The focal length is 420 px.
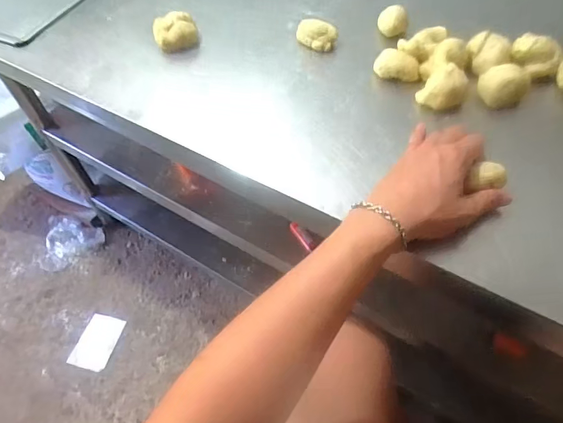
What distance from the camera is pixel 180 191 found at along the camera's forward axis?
0.913 meters

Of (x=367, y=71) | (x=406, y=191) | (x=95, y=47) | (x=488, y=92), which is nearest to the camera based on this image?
(x=406, y=191)

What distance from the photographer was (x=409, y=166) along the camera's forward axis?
1.314ft

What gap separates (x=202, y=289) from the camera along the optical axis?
125.5cm

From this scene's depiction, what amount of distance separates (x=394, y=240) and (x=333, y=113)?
0.715 ft

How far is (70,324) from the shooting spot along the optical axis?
1.190 m

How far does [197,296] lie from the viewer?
1.243 meters

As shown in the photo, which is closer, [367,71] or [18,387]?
[367,71]

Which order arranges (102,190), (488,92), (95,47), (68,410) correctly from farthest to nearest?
(102,190), (68,410), (95,47), (488,92)

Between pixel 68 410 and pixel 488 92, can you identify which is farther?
pixel 68 410

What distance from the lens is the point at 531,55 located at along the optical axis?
52.3 cm

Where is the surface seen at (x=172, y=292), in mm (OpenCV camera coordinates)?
(-325, 242, 1249)

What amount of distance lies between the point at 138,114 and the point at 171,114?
44mm

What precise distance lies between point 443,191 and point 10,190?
1.543 metres

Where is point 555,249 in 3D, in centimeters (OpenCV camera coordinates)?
(27.2, 3.8, 41.5)

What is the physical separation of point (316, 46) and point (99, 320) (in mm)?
986

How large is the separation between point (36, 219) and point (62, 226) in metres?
0.101

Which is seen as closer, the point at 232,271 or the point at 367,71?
the point at 367,71

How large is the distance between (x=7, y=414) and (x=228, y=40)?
108.7cm

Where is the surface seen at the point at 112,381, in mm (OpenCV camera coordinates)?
(-448, 450, 1108)

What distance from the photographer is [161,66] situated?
59.5 cm

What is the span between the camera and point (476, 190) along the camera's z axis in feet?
1.354

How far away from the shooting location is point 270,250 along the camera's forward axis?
0.800m
